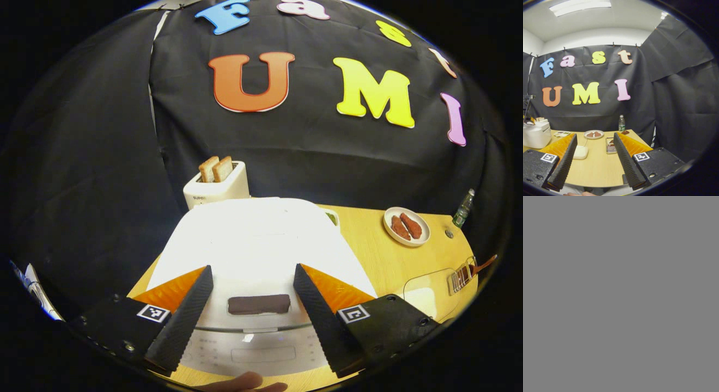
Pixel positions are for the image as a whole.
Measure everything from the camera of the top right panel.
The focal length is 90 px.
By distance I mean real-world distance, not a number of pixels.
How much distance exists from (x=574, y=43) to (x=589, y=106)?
1646mm

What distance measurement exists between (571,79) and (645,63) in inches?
44.96

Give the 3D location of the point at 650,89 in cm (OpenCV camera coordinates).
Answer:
(43.2, -14.0, 119.9)

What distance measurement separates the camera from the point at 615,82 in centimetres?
112.1

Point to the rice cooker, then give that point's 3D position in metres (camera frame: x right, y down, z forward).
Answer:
(536, 134), at (-0.477, 0.256, 0.290)

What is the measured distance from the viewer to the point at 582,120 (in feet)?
3.16

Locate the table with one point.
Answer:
(598,169)

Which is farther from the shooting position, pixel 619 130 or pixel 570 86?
pixel 570 86

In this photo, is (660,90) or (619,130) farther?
(660,90)

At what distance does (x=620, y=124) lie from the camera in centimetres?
77.8

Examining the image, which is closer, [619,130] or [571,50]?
[619,130]

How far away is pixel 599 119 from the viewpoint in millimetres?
1011

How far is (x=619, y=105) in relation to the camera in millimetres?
1091

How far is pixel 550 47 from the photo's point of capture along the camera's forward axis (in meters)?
1.25

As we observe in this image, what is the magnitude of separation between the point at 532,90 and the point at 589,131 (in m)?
1.06

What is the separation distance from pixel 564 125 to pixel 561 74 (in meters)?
0.81

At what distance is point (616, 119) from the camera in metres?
1.06

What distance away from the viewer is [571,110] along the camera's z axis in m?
0.95

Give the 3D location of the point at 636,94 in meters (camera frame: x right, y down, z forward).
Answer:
(0.211, -0.051, 1.170)
